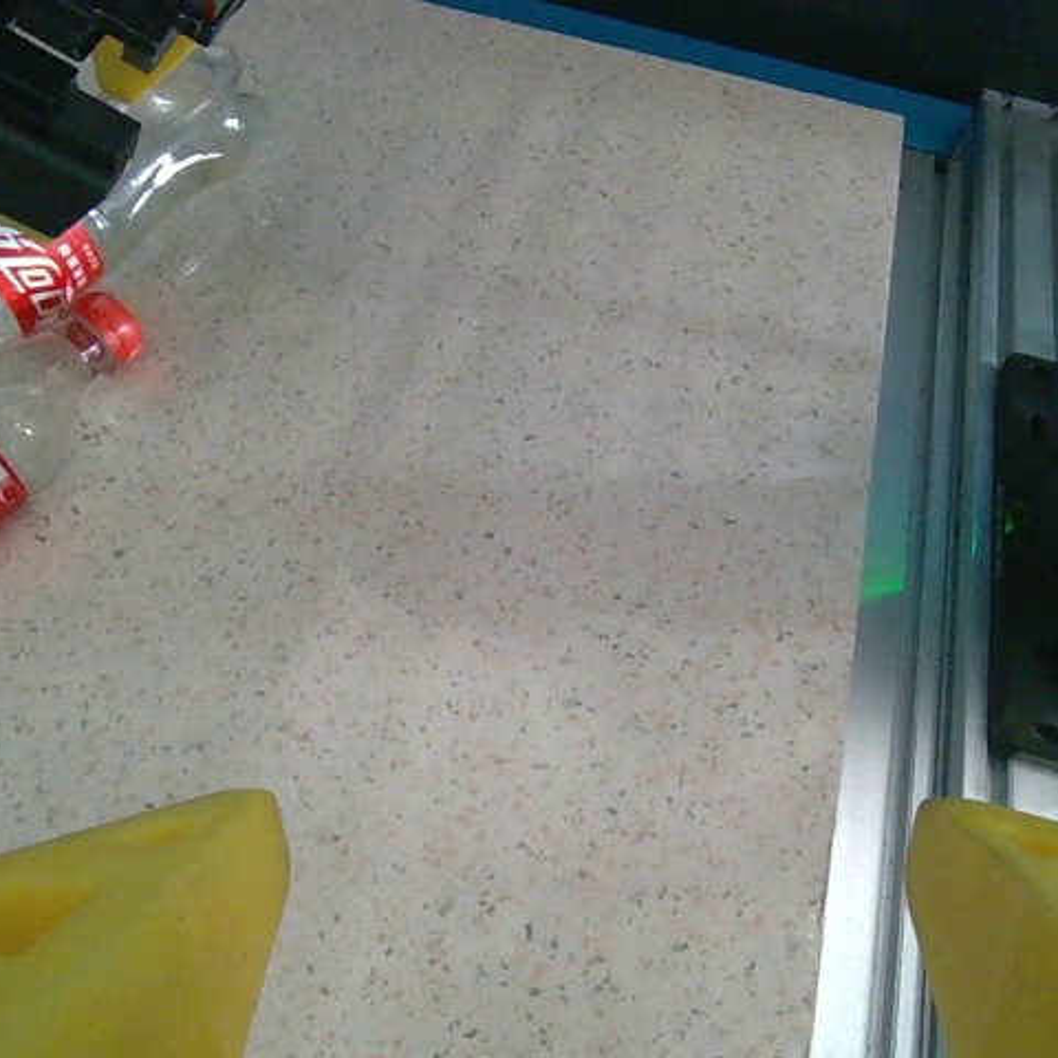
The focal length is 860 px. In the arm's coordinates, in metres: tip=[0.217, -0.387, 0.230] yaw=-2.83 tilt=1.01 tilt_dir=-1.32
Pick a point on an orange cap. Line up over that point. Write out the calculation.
Orange cap: at (100, 309)
Where the gripper would land: (527, 967)
Offset right in the image ≈ -0.191 m
Offset up in the image ≈ 0.239 m
Image right, in the arm's axes = (cos(yaw), sin(yaw)) = (cos(-2.83), sin(-2.83)) = (-0.952, -0.307)
Image up, in the arm's axes = (-sin(yaw), cos(yaw)) = (0.307, -0.952)
Move = offset right * image right + offset up * image up = -0.191 * (-0.952, -0.307) + 0.239 * (0.307, -0.952) = (0.255, -0.169) m
Goal = tip + move = (0.217, -0.387) + (0.255, -0.169) = (0.472, -0.556) m
Length of the move = sqrt(0.255^2 + (-0.169)^2) = 0.306 m
Lined up before moving (within 0.02 m)? 0.306 >= 0.02, so no
